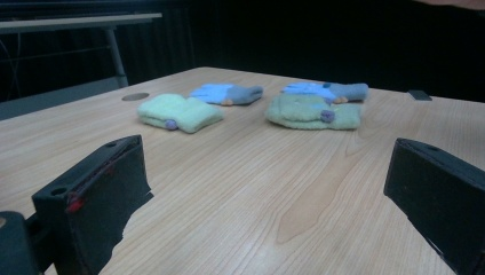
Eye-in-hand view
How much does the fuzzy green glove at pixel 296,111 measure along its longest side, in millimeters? 115mm
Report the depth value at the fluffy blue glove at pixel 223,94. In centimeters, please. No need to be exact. 41cm
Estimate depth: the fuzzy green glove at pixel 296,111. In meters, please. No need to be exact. 0.30m
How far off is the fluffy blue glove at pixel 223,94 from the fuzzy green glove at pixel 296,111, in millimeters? 152mm
